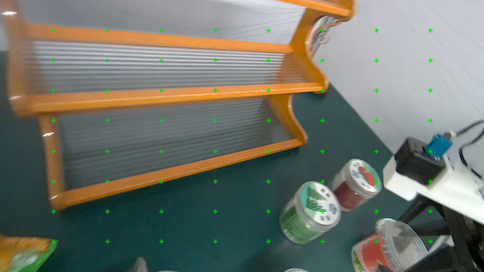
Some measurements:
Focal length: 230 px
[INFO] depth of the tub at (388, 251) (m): 0.262
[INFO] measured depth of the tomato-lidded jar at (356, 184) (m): 0.470
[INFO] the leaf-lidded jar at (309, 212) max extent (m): 0.119
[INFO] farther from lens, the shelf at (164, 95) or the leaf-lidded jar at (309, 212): leaf-lidded jar
